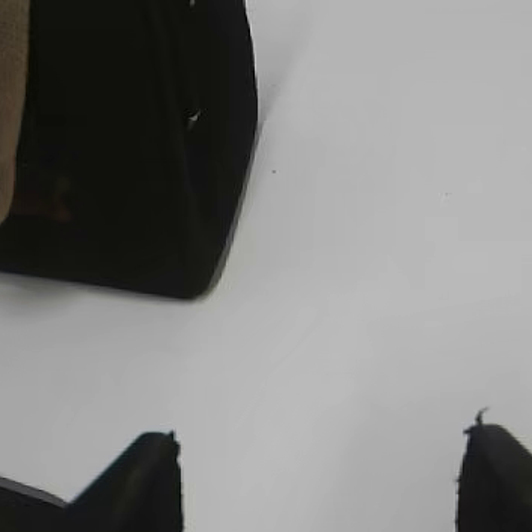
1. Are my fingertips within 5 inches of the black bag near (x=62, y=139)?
no
